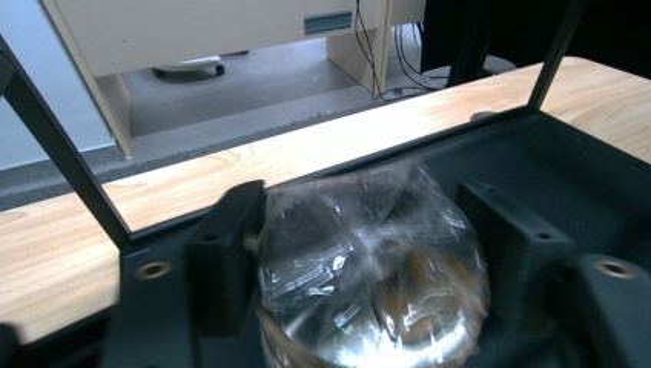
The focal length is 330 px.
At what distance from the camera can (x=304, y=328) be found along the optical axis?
6.0cm

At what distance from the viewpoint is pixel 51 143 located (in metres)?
0.18

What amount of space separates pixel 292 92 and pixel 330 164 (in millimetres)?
1649

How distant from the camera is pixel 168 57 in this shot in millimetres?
1268

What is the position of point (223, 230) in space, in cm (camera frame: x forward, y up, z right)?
(7.0, -1.0, -2.1)

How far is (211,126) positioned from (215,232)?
1619 millimetres

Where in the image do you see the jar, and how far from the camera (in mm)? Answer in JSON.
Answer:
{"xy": [367, 269], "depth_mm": 64}

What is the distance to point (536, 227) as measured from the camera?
0.236 ft

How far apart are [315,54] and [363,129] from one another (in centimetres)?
216.2

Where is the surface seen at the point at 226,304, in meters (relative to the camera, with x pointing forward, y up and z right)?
(0.068, -0.025, -0.020)

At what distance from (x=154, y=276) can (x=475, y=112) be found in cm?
36.3

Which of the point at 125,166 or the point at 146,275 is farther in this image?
the point at 125,166

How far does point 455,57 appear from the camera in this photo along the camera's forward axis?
144.3 centimetres

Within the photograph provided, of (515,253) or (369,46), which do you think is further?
(369,46)

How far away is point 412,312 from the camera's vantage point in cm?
6.1

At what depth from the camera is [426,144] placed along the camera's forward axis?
0.29m

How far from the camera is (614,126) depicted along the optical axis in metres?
0.32

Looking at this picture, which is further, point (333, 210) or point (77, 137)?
point (77, 137)
